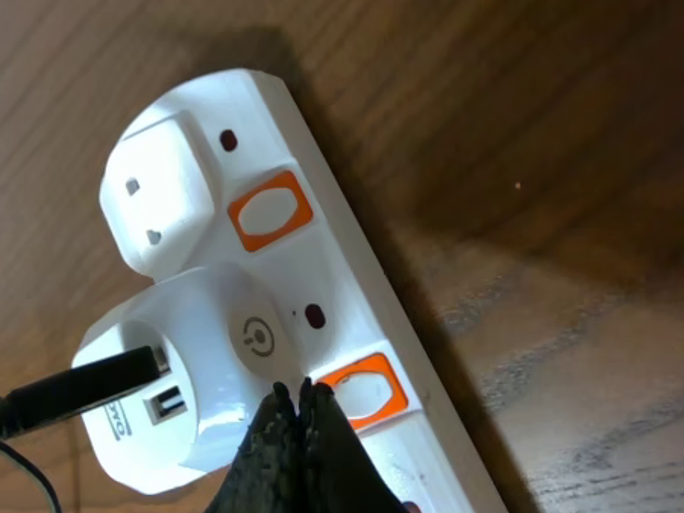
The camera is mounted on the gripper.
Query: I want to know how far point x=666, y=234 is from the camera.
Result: around 11.6 centimeters
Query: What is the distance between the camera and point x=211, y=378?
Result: around 10.6 centimeters
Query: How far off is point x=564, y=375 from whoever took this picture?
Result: around 13.0 centimeters
